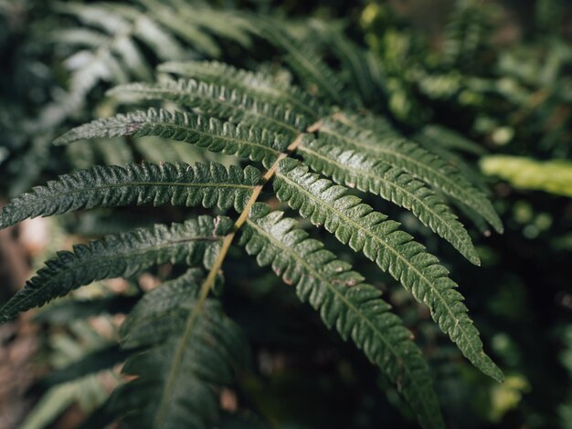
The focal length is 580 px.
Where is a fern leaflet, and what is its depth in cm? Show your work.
Pixel: (187, 132)
Endpoints: (61, 136), (286, 143)
Apparent span = √((286 − 61)² + (143 − 136)²) = 225 px
True span ≈ 8.3 cm
Depth = focal length × true span / apparent span = 580 × 8.3 / 225 = 21.4 cm
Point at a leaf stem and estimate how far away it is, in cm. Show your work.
Pixel: (215, 272)
Endpoints: (154, 425), (319, 121)
Apparent span = √((319 − 154)² + (425 − 121)²) = 346 px
True span ≈ 10.6 cm
Depth = focal length × true span / apparent span = 580 × 10.6 / 346 = 17.8 cm
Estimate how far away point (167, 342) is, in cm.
16.8
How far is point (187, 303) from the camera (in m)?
0.18
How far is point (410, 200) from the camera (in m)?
0.20
